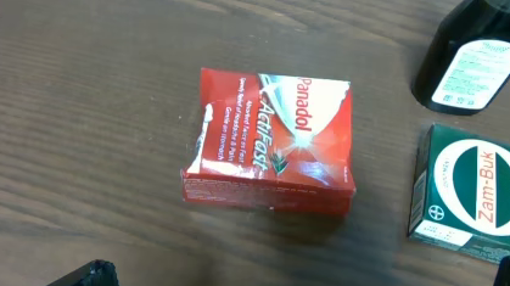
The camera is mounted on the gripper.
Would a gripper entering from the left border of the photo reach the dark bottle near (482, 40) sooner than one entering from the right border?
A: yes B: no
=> B
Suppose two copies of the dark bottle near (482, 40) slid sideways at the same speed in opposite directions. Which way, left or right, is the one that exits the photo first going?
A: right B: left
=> A
